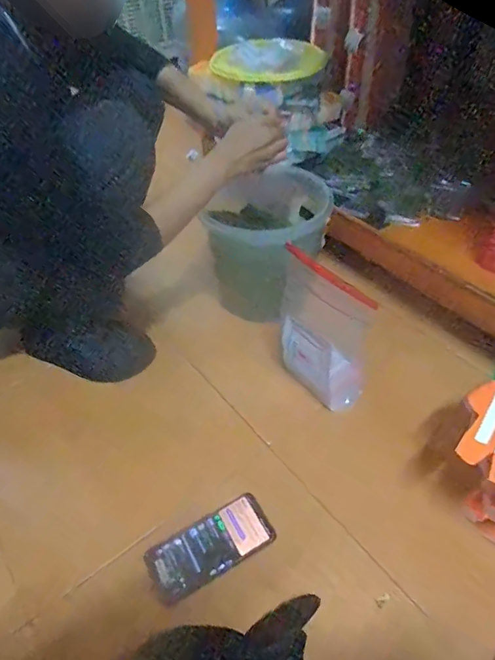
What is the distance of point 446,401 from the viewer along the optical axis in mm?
880

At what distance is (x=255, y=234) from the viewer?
959 millimetres

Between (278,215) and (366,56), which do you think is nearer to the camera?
(278,215)

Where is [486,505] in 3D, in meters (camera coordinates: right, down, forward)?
(0.345, 0.252, 0.663)

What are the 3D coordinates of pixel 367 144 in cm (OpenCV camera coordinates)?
(28.8, -44.5, 110.5)

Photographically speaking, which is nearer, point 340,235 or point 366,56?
point 340,235

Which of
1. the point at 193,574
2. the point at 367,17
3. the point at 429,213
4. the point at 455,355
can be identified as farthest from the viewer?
the point at 367,17

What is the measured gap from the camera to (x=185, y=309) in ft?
3.314

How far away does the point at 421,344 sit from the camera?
922mm

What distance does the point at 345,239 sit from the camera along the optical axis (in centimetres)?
94.7

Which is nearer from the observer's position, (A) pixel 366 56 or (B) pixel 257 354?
(B) pixel 257 354

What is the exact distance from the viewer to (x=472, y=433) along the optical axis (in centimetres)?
57.6

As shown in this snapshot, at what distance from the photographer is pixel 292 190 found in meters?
0.925

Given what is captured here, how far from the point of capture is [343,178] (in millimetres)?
1070

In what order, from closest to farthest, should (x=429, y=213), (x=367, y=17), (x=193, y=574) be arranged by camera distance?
(x=193, y=574) < (x=429, y=213) < (x=367, y=17)

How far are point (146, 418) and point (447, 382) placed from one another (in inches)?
25.01

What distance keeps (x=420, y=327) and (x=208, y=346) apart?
0.447m

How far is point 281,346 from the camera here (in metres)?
1.012

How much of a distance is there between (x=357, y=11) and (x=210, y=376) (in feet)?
3.097

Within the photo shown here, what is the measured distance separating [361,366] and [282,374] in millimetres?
169

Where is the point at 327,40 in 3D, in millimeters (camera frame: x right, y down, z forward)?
(209, -756, 1202)

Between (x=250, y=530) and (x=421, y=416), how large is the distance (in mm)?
440

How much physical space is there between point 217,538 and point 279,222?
60.6cm
